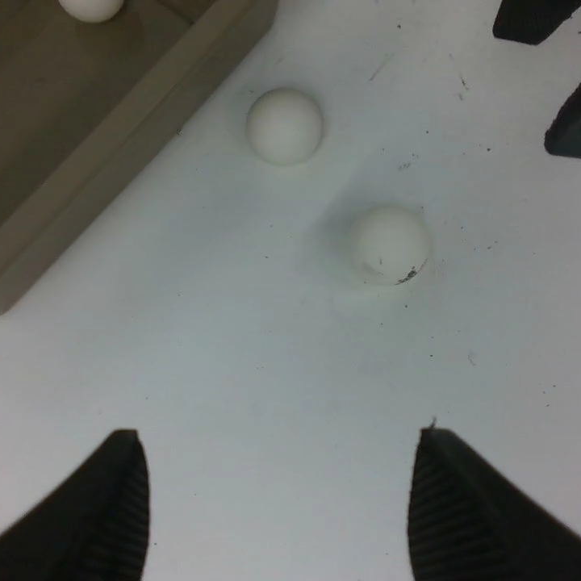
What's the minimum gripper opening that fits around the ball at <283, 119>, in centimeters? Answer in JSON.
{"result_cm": 4}
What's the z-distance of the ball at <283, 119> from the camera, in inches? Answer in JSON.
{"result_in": 15}
